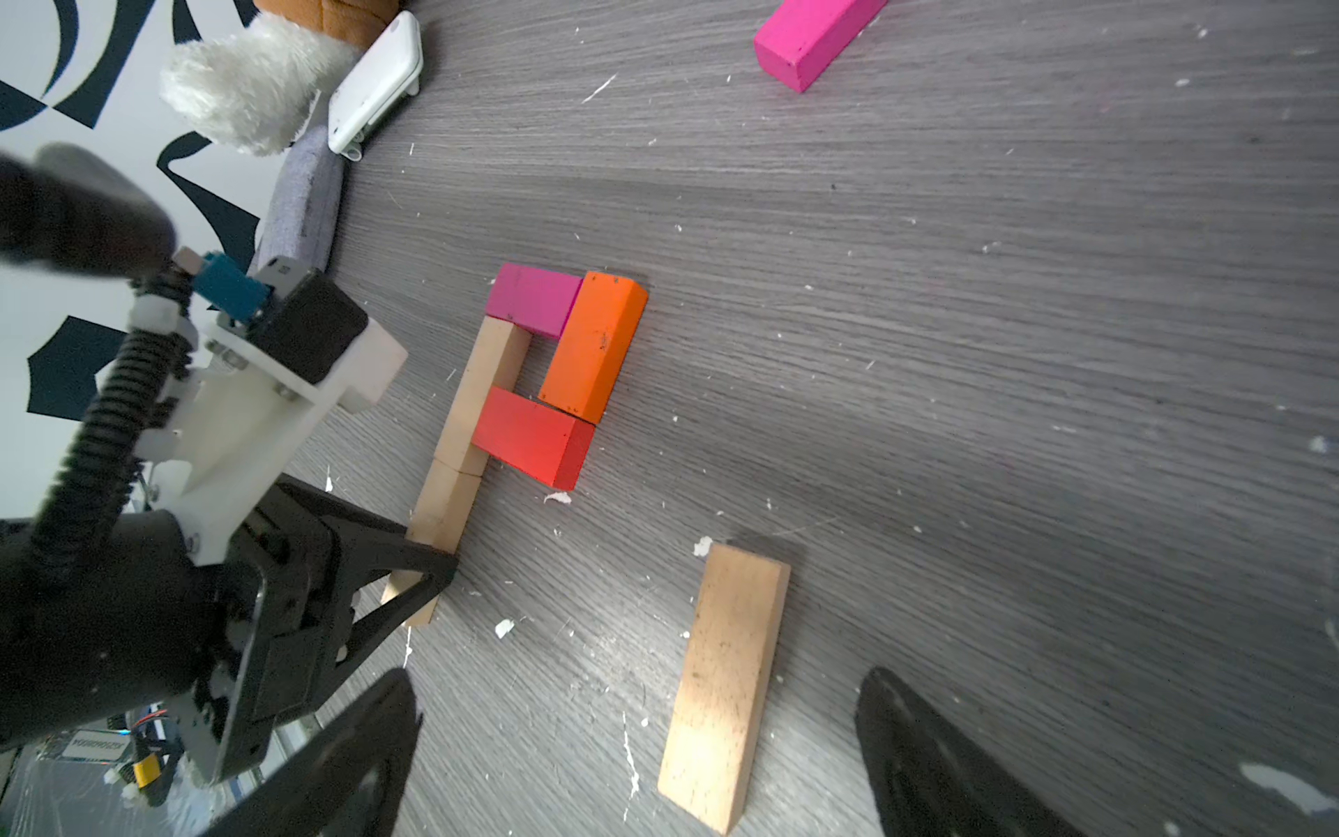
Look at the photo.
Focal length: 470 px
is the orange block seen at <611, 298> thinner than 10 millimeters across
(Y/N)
N
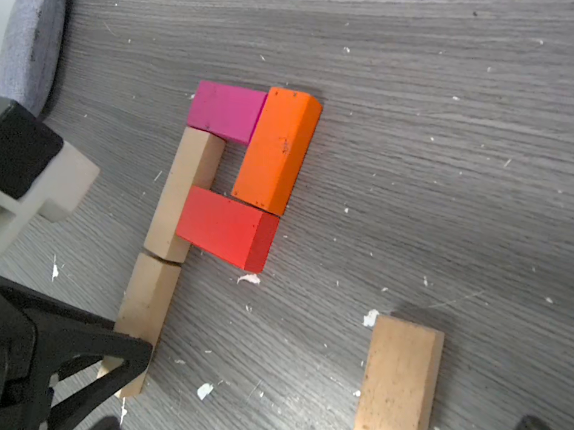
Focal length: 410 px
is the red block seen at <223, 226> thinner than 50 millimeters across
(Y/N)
Y
